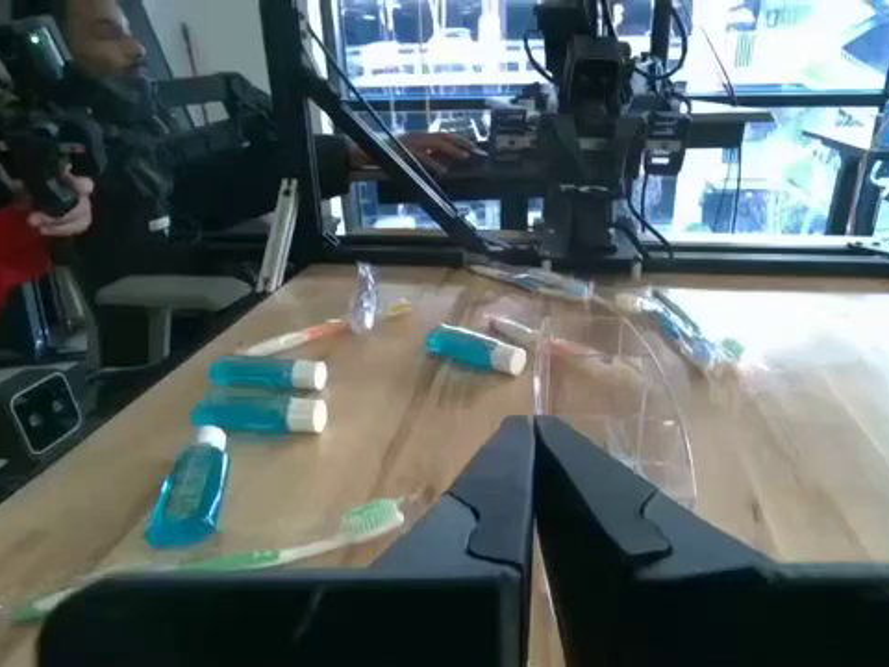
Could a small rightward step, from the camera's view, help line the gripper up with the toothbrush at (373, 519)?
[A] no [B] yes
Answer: [A] no
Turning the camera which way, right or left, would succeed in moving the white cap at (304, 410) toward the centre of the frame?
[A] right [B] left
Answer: [B] left
